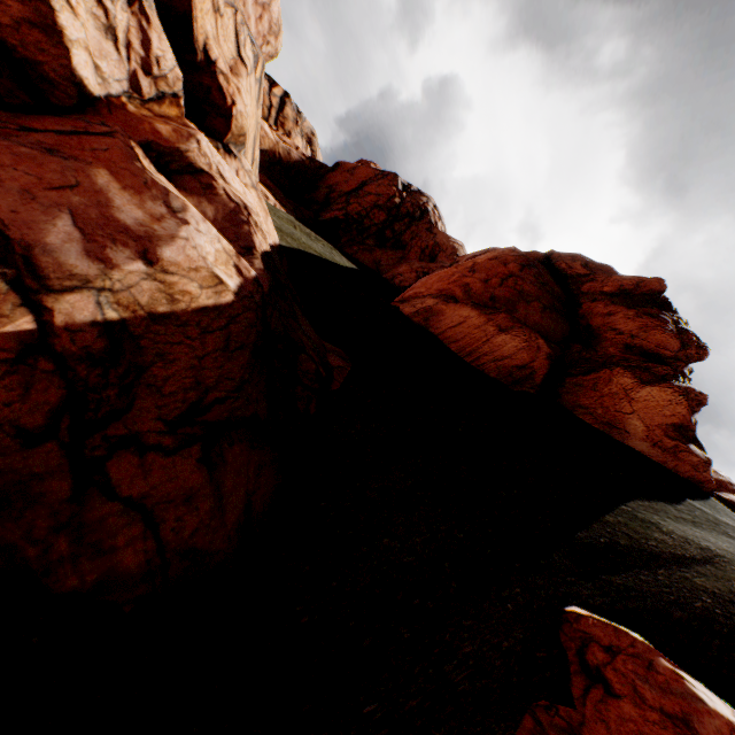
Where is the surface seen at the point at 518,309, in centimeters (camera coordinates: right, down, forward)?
(654, -251, 1591)

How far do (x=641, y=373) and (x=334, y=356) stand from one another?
1087cm

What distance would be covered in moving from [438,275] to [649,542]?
14039mm

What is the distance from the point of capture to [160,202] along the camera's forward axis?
6.47m

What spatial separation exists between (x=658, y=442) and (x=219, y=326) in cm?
1330

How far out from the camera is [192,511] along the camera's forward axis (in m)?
5.34

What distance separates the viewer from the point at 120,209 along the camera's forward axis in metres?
5.90

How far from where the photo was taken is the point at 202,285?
619 cm

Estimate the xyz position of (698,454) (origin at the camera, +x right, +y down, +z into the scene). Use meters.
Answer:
(10.04, 2.63, 11.14)

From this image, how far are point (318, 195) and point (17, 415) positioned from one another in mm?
33107

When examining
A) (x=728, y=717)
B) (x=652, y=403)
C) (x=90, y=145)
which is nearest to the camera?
(x=728, y=717)

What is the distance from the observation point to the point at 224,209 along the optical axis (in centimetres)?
841

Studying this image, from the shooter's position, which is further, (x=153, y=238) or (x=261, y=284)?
(x=261, y=284)

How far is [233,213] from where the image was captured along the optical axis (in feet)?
27.9

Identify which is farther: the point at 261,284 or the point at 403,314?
the point at 403,314

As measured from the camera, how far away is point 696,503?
30.8 ft

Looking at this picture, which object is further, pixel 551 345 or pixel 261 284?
pixel 551 345

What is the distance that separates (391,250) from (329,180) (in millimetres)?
9660

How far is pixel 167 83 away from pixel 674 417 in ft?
57.6

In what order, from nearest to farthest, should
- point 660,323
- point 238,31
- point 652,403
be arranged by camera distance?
point 652,403, point 238,31, point 660,323

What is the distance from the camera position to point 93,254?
5133 mm

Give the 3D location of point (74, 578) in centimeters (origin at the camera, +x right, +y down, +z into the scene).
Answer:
(-331, 238, 414)

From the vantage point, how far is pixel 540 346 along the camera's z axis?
47.5 feet
